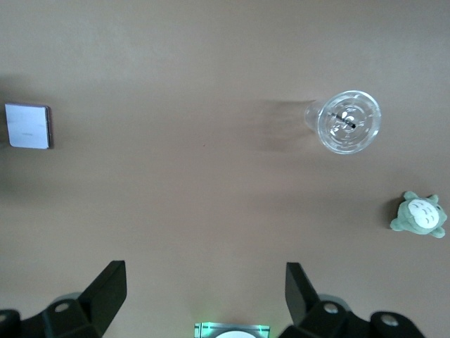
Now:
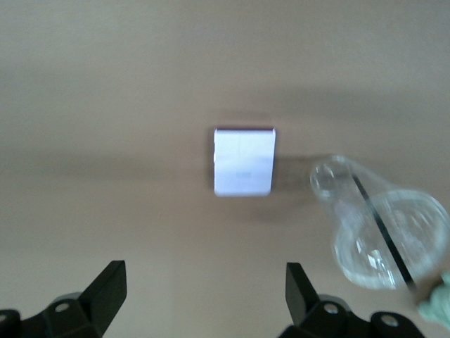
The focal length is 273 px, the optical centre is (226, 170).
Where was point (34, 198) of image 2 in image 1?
[121, 131]
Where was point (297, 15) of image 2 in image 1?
[290, 11]
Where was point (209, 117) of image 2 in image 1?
[238, 73]
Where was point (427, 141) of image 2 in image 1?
[378, 89]
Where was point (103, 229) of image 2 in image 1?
[164, 155]
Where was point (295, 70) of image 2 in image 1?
[291, 43]
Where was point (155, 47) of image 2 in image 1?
[207, 30]
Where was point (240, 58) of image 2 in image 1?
[257, 36]
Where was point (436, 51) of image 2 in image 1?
[375, 31]
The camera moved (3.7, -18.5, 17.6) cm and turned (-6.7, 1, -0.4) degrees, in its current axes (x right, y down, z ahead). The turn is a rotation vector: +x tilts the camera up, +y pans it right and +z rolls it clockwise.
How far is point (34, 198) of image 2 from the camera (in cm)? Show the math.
Match in image 1: (121, 131)
Lens distortion: small
With the camera's turn undone = (121, 131) rotated by (6.7, -1, 0.4) degrees = (113, 97)
Parallax in y = 97 − 198 = -101 px
Pixels from centre = 97 − 170 = -73 px
Depth = (focal length × move down − pixels from centre × move ahead) / parallax = (273 × (-18.5) − (-73) × 17.6) / (-101) = (-5050.5 − (-1284.8)) / (-101) = -3765.7 / (-101) = 37.3 cm
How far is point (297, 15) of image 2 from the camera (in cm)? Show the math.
Match in image 1: (290, 11)
Lens distortion: small
With the camera's turn undone = (290, 11) rotated by (6.7, -1, 0.4) degrees = (291, -34)
Parallax in y = -34 − 15 = -49 px
Pixels from centre = -34 − 170 = -204 px
Depth = (focal length × move down − pixels from centre × move ahead) / parallax = (273 × (-18.5) − (-204) × 17.6) / (-49) = (-5050.5 − (-3590.4)) / (-49) = -1460.1 / (-49) = 29.8 cm
